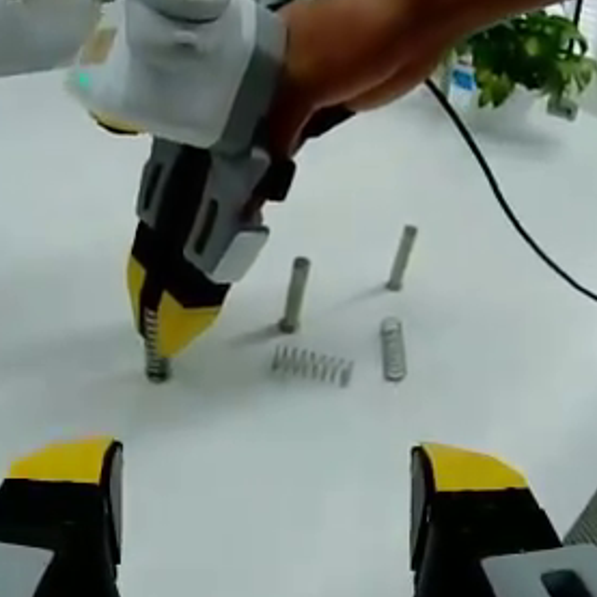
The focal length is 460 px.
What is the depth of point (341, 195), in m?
0.52
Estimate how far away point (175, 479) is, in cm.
21.3
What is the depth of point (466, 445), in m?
0.25
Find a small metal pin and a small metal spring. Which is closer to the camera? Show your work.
Small metal pin: pixel (408, 231), depth ~ 35.3 cm
Small metal spring: pixel (294, 361), depth ~ 29.7 cm
Comparison: 29.7 < 35.3
Closer to the camera: small metal spring
